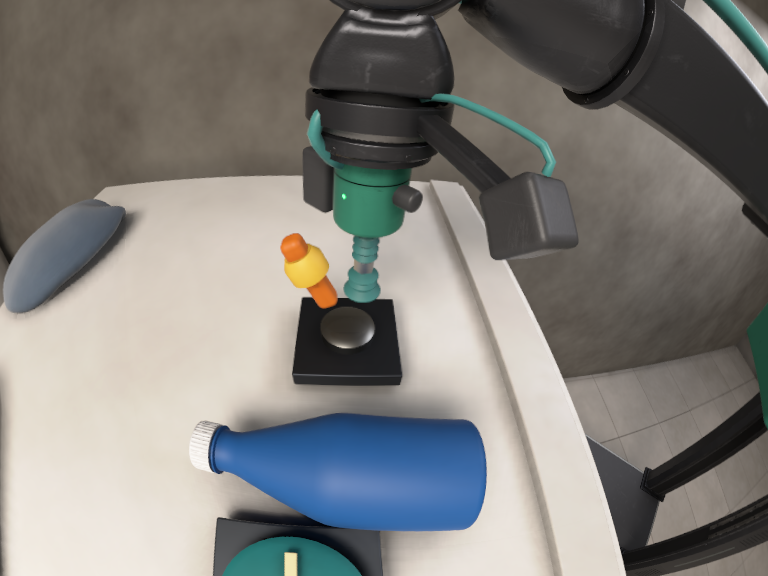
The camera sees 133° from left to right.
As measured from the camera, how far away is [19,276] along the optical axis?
0.904 feet

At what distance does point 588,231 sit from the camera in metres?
0.846

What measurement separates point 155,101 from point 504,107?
2.487ft

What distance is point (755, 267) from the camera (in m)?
1.049

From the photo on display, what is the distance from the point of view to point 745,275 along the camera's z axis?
42.69 inches

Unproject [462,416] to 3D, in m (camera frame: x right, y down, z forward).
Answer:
(0.074, 0.120, 0.289)

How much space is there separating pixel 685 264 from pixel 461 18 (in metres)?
1.290

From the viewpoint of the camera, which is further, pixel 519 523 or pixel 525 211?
pixel 519 523

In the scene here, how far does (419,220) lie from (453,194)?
113mm

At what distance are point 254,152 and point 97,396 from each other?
22.44 inches

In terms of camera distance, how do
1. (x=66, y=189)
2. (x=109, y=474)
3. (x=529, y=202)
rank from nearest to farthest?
(x=529, y=202)
(x=109, y=474)
(x=66, y=189)

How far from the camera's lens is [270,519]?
20.1 centimetres

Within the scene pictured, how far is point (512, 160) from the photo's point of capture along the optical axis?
2.277 ft

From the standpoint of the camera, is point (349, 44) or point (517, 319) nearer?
point (349, 44)

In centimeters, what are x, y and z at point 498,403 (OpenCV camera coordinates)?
(11.3, 11.4, 30.1)

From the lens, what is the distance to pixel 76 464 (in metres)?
0.183

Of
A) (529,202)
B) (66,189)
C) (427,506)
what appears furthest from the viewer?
(66,189)

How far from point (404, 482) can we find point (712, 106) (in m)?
0.262

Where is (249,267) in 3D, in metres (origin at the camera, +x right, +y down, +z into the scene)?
(-0.177, -0.027, 0.410)

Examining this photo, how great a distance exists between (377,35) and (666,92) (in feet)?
0.415

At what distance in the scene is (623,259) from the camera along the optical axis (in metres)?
0.933

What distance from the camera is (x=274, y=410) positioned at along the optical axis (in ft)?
0.897

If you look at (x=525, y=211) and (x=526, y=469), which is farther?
(x=526, y=469)
